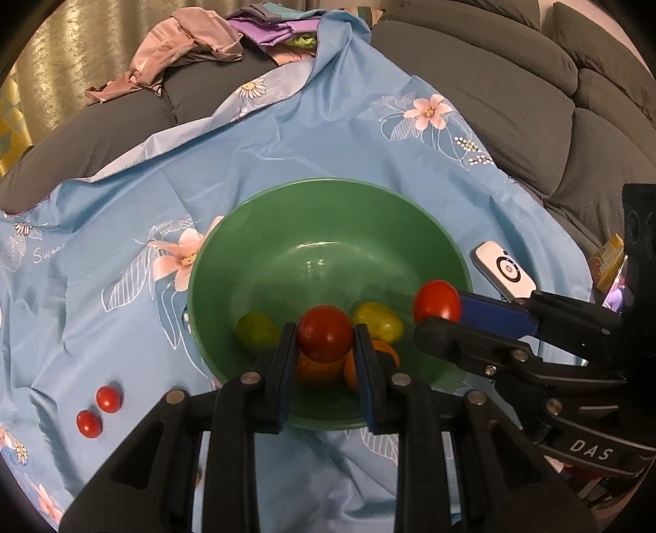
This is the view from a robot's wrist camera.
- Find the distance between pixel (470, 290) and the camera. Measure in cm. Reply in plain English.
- Along the camera's viewing axis, pixel (470, 290) is 16.1cm out.
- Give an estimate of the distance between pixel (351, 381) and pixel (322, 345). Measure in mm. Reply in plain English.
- The Euclidean distance from pixel (351, 381) to pixel (322, 345) measures 73mm.
